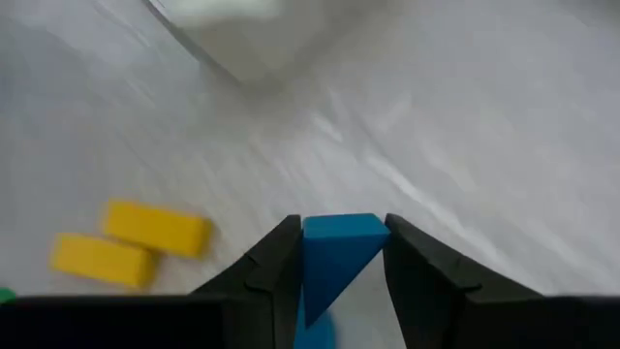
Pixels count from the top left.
<question>If the long yellow block near (170, 232) is tapped gently on its right side as the camera sees it, so it shifts a bit, are the blue block near (345, 237) and the long yellow block near (170, 232) further apart or closer together afterwards?</question>
<answer>further apart</answer>
<question>If an outpainting tool extended the scene outward past the blue block near (345, 237), away from the long yellow block near (170, 232), which border would grow, right or left?</question>
<answer>right</answer>
